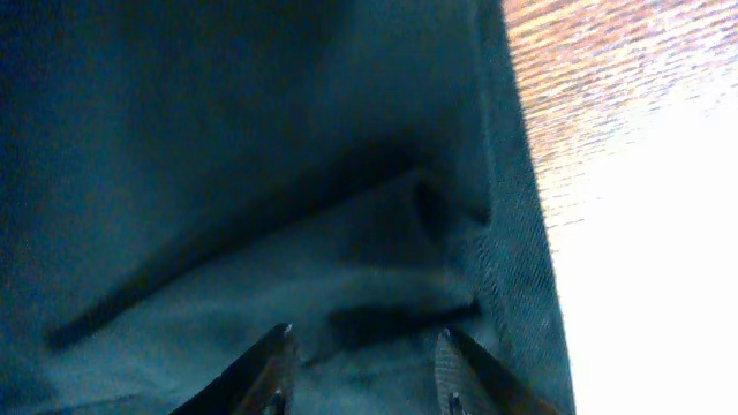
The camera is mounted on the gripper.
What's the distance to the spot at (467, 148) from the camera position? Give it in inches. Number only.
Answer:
3.9
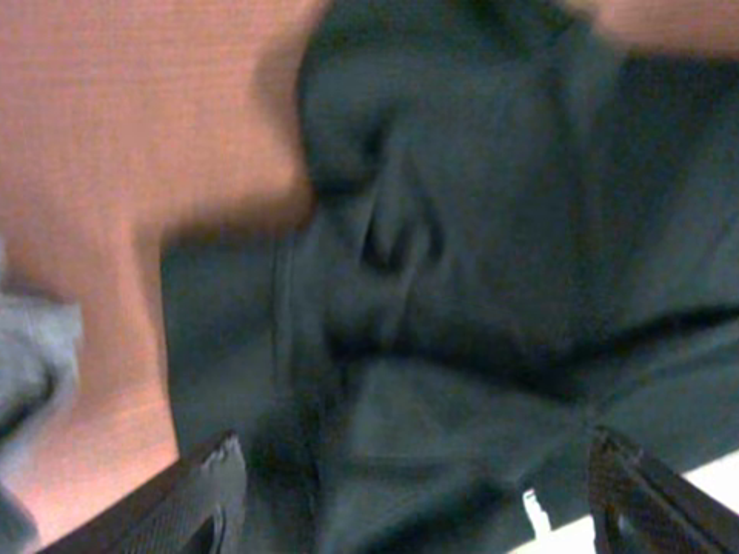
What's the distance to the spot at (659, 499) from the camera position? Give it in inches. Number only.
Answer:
2.5
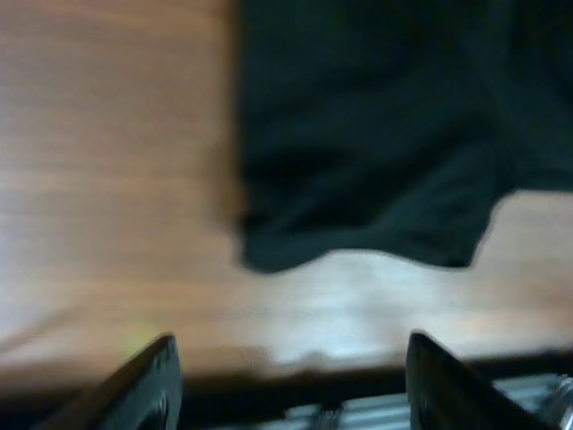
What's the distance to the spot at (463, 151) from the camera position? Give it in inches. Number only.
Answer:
8.0
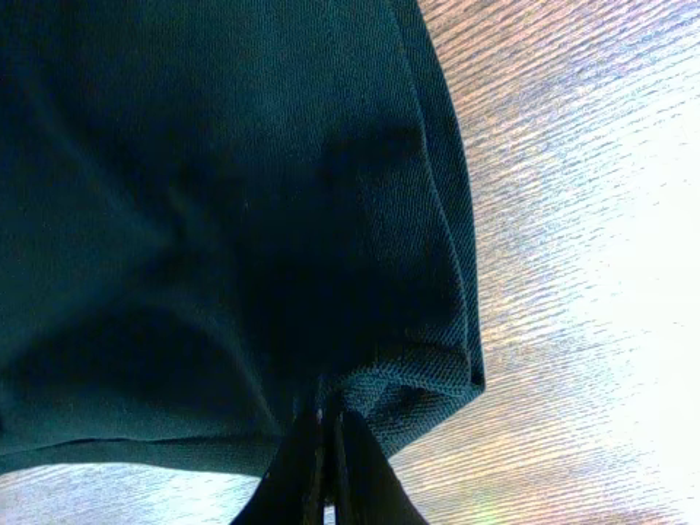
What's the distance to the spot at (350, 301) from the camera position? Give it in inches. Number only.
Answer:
6.9
